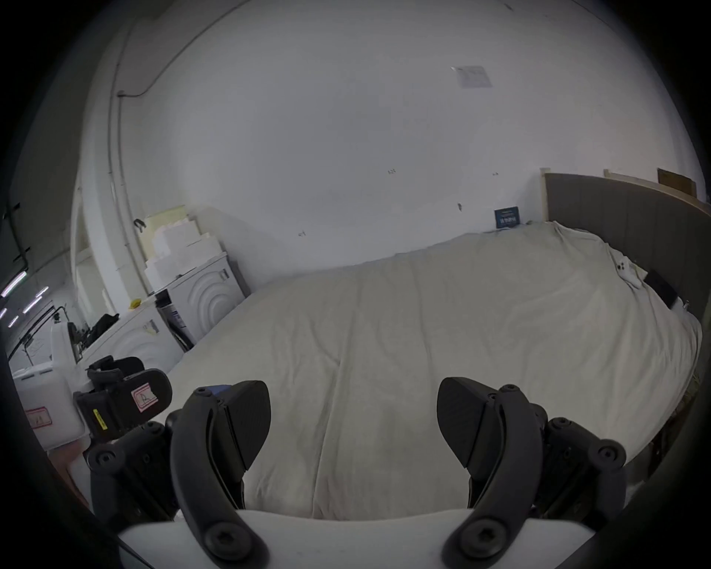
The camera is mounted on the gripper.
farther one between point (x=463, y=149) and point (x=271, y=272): point (x=271, y=272)
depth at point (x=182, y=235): 103.5cm
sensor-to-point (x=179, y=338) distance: 90.2cm
